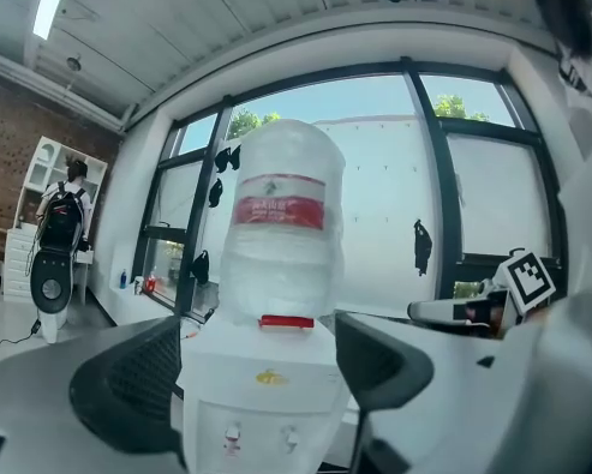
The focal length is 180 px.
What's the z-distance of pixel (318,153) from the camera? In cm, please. About 36.0 centimetres from the camera.
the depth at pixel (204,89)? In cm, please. Maybe 139.2 centimetres.
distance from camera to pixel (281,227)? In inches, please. 12.3 inches, roughly.
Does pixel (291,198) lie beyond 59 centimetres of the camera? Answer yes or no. no
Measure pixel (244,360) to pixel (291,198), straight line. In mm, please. approx 283 millimetres
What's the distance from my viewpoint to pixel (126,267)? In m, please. Somewhere near 1.463 metres.
